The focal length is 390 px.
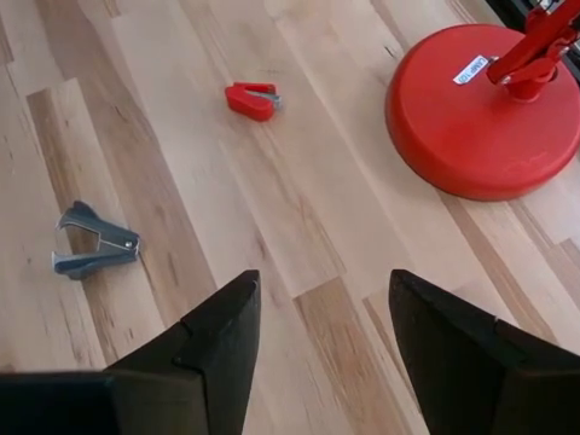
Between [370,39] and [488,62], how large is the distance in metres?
0.101

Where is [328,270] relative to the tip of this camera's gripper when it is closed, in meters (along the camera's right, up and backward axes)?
(0.016, -0.019, -0.174)

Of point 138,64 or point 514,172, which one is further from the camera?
point 138,64

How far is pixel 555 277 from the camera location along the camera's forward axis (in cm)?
27.8

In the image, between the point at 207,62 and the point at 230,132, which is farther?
the point at 207,62

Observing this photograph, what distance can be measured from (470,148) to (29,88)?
364 millimetres

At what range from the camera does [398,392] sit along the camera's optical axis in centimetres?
25.7

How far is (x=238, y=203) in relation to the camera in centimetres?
30.0

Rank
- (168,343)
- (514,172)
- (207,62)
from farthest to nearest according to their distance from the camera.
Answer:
(207,62) > (514,172) > (168,343)

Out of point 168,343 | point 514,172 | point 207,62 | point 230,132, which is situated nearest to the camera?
point 168,343

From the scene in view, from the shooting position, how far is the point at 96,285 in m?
0.282

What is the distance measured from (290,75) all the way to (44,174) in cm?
21.6

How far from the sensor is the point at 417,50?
0.309m

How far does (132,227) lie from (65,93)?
140 mm

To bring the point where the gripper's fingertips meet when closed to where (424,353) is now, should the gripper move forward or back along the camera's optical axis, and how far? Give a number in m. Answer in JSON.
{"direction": "back", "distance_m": 0.025}

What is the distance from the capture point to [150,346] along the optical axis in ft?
0.215

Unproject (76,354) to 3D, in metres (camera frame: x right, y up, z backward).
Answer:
(-0.147, -0.094, -0.268)

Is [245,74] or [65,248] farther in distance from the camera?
[245,74]

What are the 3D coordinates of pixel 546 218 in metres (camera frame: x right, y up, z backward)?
(0.194, -0.001, -0.291)

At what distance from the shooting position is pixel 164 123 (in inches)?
12.69

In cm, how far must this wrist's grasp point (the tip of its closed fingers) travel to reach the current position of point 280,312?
17.3

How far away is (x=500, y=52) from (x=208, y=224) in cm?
26.5

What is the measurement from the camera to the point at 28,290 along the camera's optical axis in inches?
11.09

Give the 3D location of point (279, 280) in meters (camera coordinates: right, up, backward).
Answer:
(-0.007, -0.045, -0.281)

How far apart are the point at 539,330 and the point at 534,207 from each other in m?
0.091

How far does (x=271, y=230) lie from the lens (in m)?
0.293

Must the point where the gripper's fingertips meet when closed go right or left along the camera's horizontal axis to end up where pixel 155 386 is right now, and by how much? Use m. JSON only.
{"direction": "left", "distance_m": 0.026}
